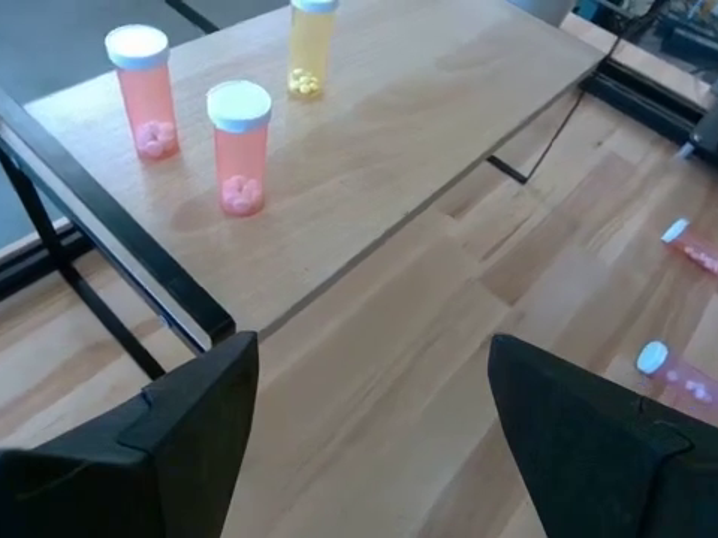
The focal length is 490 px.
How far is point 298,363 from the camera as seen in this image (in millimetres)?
362

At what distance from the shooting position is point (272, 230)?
24.0 centimetres

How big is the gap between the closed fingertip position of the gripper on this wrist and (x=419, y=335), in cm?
29.0

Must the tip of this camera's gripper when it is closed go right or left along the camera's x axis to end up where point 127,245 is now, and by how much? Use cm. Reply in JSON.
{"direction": "left", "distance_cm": 9.4}

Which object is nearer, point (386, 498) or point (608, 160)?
point (386, 498)

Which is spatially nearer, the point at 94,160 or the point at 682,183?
the point at 94,160

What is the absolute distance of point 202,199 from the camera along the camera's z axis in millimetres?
243

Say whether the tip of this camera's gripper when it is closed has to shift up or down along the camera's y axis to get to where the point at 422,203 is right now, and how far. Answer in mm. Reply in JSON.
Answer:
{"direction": "up", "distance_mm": 56}

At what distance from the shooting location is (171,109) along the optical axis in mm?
238

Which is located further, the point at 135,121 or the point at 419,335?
the point at 419,335

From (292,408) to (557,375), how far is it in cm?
28.3

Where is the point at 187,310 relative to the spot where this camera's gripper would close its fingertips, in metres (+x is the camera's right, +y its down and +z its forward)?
(-0.067, -0.005, 0.062)

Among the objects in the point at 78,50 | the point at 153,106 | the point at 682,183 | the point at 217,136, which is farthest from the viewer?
the point at 78,50

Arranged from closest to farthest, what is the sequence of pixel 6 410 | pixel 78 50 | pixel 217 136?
pixel 217 136, pixel 6 410, pixel 78 50

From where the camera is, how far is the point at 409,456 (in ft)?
1.118

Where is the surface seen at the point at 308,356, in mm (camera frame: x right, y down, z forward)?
(-39, 67, 367)

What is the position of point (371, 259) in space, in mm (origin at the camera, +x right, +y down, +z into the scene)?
(11, -8, 430)

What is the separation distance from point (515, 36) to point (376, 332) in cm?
26.5

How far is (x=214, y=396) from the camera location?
0.075 meters

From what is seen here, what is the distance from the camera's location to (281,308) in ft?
0.705

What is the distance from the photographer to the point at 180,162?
0.255m

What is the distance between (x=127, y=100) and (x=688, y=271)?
515 mm

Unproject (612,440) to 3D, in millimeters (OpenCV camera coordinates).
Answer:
(36, 24, 70)

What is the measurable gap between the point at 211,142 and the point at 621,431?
0.251 m

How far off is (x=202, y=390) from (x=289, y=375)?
0.289 metres

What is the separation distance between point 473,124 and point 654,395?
0.268 metres

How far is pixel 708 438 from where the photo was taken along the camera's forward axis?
0.211ft
